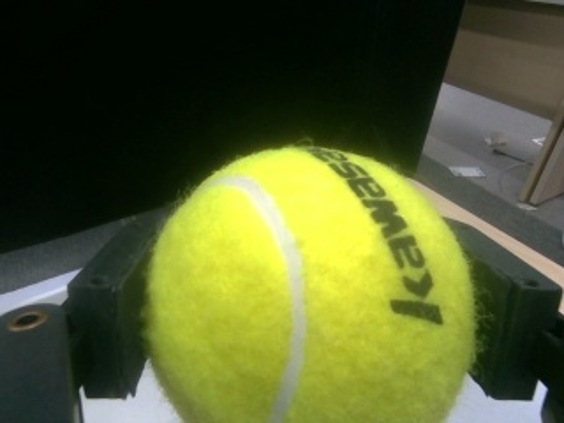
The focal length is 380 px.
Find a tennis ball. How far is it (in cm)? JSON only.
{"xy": [309, 311], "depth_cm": 5.5}
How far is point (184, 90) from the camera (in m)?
1.032
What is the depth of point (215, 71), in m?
1.036
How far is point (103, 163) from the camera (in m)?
1.067
